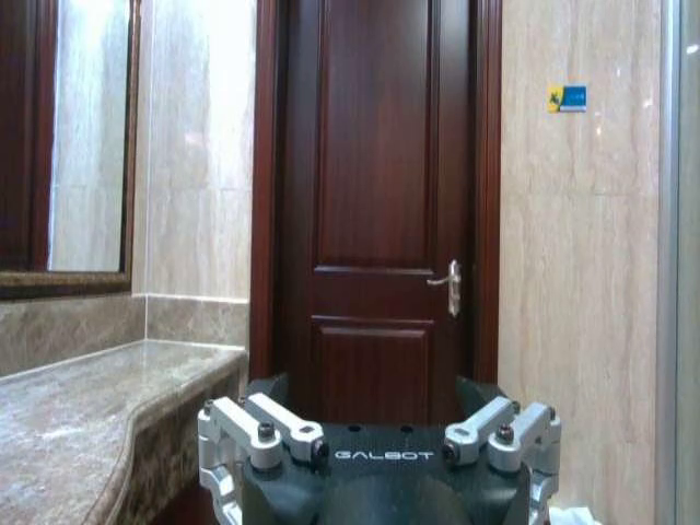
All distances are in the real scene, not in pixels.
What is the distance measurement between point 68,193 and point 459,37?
145.6 cm

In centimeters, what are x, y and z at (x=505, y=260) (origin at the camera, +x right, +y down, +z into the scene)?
(48.3, -1.2, 116.5)

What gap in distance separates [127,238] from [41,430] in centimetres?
66.5

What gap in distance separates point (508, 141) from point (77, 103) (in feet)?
4.93

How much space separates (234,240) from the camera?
3.979 ft

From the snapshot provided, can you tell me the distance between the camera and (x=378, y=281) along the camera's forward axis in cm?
127.8

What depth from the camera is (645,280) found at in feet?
3.76

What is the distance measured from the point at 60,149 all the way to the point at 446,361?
1474 mm

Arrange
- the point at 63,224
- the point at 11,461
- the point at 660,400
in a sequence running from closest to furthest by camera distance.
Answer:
the point at 11,461
the point at 660,400
the point at 63,224

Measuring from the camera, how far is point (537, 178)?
1.17m

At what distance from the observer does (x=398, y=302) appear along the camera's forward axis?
1.27 m

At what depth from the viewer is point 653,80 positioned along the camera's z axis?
1.17 meters

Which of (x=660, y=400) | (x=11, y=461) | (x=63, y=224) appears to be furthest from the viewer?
(x=63, y=224)

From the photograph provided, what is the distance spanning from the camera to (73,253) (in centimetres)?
122.7

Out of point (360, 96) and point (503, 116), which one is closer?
point (503, 116)

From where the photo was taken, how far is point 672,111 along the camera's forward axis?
113.7 cm

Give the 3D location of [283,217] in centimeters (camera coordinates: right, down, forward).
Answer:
(-27.1, -13.3, 129.9)

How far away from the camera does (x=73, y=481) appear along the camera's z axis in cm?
41.7

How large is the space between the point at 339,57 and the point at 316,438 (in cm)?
134.3

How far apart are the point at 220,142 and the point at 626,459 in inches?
60.64

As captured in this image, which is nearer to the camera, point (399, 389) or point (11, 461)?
point (11, 461)

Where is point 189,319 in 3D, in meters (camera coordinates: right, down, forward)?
(-0.566, 0.136, 1.188)

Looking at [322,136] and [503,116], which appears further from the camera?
[322,136]
